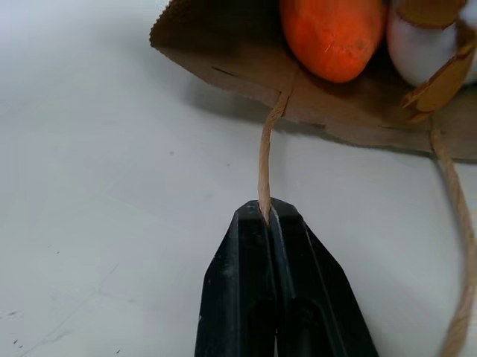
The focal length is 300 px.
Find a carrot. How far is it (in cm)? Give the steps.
Pixel: (333, 36)
Endpoints: (287, 41), (380, 41)
Size in pixels = 380 − 287 = 93 px
Real size ≈ 3.9 cm
Depth = focal length × real size ÷ size in pixels = 300 × 3.9 ÷ 93 = 12.6 cm
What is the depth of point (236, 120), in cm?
14.1
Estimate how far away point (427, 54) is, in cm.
11.2
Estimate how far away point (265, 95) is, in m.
0.128
